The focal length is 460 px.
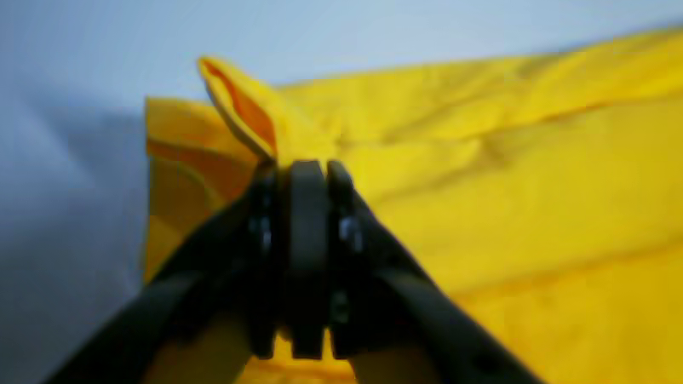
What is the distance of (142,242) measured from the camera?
0.190m

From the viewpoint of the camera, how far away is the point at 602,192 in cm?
19.1

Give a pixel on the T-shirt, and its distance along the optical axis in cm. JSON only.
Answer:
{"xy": [592, 229], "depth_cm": 18.9}

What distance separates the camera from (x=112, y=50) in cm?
20.6

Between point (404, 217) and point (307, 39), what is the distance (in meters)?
0.092

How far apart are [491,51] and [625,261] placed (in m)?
0.101

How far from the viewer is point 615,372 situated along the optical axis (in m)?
0.186

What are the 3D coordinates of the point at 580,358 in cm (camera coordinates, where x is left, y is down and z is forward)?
(-9.0, 6.4, 18.5)

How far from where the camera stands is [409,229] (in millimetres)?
178

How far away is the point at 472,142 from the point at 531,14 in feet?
0.228

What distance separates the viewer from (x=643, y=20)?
0.209 m

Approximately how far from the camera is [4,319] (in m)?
0.184

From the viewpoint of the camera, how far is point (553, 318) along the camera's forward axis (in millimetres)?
185

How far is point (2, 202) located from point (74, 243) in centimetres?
4.0

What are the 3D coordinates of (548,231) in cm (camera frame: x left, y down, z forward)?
(-7.8, 1.5, 18.6)
